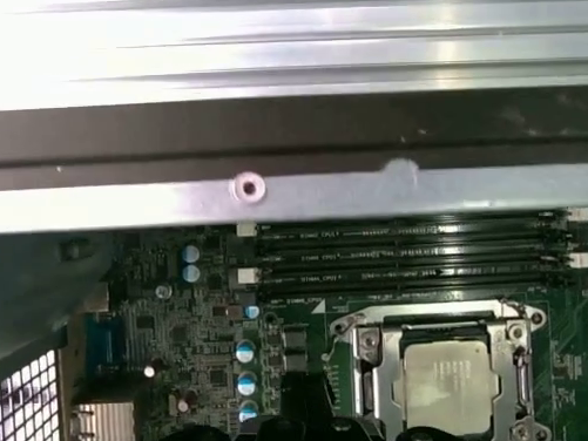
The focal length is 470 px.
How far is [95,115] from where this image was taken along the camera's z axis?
68 millimetres

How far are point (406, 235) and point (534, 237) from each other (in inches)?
2.37

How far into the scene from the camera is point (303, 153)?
7.0 centimetres

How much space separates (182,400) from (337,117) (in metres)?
0.175

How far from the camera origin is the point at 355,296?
221mm

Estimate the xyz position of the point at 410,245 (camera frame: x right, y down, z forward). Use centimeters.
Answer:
(5.4, 1.2, 22.0)

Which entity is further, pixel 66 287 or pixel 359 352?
pixel 359 352

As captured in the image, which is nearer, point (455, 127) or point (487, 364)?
point (455, 127)

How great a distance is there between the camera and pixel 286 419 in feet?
0.361

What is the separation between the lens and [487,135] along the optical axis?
0.231 feet

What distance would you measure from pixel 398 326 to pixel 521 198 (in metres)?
0.155

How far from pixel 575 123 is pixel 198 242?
0.562 feet

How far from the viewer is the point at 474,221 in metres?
0.221

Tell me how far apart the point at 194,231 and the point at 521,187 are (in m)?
0.166

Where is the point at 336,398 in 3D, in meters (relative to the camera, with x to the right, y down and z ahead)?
(0.020, 0.083, 0.220)

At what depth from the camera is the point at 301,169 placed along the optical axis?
0.229 feet

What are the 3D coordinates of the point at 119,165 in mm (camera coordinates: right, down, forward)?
(-26, -8, 69)

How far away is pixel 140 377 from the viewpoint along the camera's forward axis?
21.0 centimetres

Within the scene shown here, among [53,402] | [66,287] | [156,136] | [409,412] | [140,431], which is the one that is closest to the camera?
[156,136]

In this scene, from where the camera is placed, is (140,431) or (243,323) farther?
(243,323)

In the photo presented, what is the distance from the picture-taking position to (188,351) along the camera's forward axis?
217 mm

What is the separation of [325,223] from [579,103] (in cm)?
15.2

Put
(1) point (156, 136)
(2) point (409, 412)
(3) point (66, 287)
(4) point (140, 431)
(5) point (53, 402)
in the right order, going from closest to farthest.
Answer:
(1) point (156, 136) → (3) point (66, 287) → (5) point (53, 402) → (4) point (140, 431) → (2) point (409, 412)
